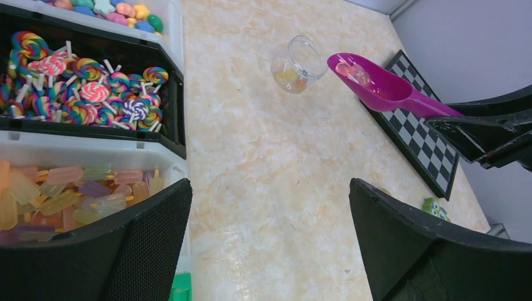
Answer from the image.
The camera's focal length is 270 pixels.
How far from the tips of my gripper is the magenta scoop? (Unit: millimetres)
roughly 299 millimetres
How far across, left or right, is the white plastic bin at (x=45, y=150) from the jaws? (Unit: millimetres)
left: 186 millimetres
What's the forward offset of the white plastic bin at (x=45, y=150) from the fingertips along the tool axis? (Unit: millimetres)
roughly 61 millimetres
